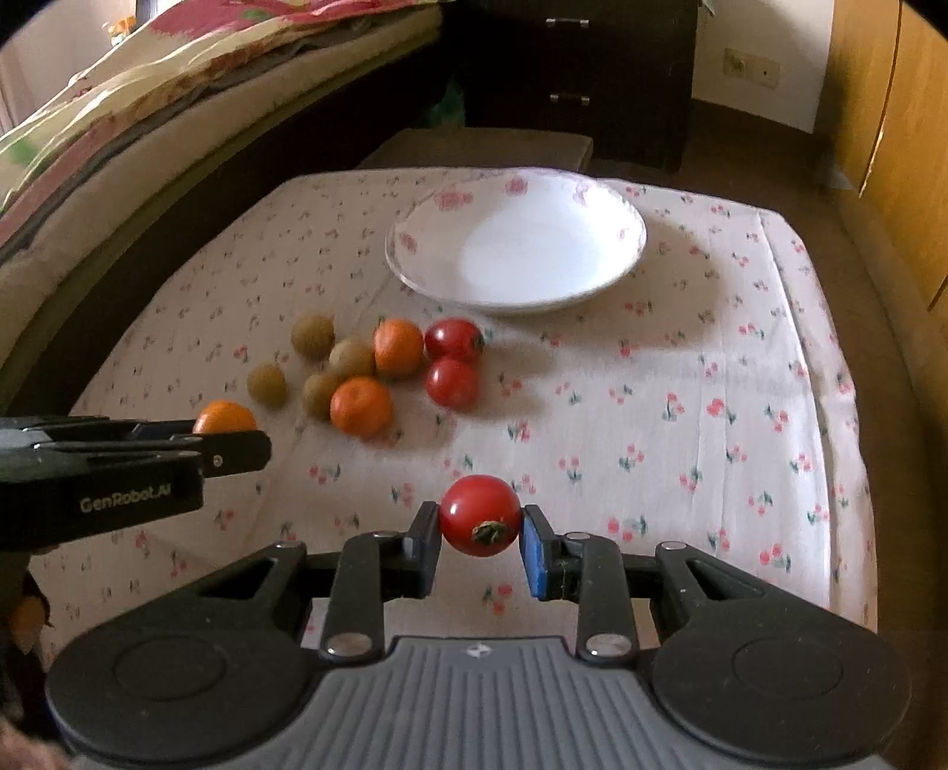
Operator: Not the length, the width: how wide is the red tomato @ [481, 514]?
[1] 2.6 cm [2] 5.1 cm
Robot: 1
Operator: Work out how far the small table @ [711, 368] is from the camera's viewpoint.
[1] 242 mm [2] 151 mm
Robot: 1
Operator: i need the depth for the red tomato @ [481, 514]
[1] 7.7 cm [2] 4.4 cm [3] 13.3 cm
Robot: 3
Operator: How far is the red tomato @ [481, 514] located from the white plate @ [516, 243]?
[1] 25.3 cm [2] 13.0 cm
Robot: 1
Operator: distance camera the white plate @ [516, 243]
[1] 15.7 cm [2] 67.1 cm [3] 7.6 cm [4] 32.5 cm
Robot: 4
